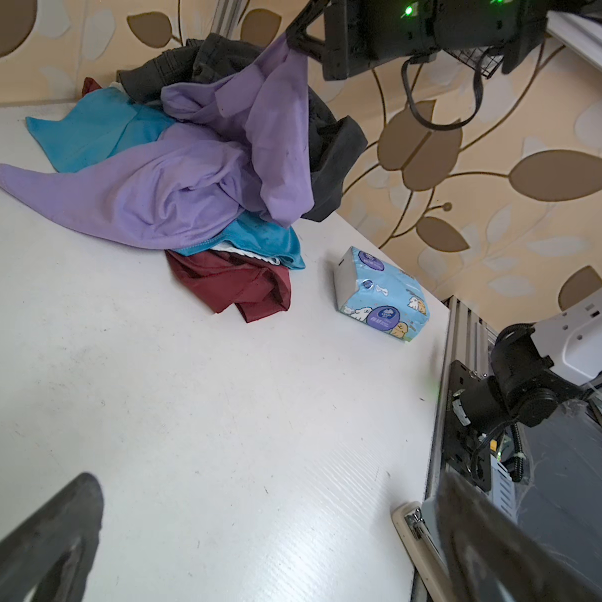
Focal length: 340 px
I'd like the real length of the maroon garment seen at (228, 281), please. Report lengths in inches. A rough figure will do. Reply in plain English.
At full length, the maroon garment seen at (228, 281) measures close to 6 in.
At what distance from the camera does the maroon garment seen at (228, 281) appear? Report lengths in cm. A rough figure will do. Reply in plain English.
The distance from the camera to the maroon garment seen at (228, 281) is 42 cm.
